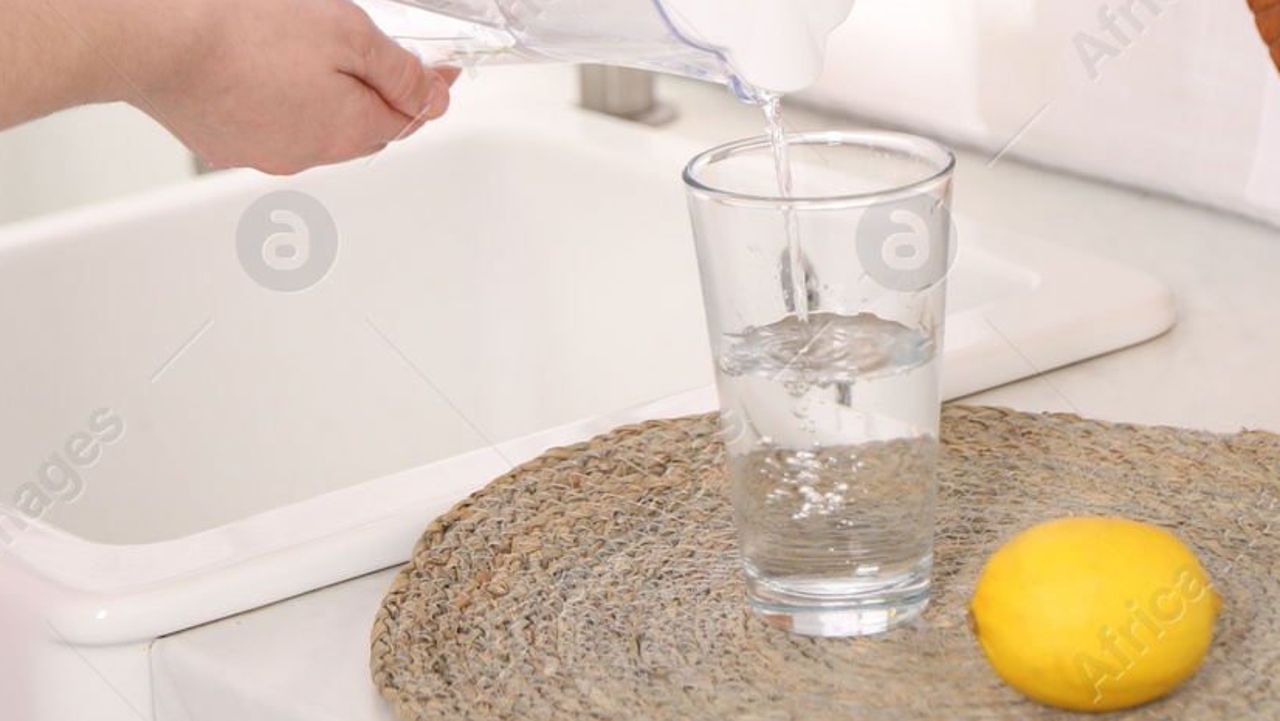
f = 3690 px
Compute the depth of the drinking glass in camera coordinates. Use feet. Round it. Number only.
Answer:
4
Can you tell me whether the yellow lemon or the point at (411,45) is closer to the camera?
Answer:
yellow lemon
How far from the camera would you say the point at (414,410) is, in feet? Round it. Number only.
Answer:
5
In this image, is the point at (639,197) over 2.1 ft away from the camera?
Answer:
Yes.
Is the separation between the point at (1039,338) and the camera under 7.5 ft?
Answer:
Yes.
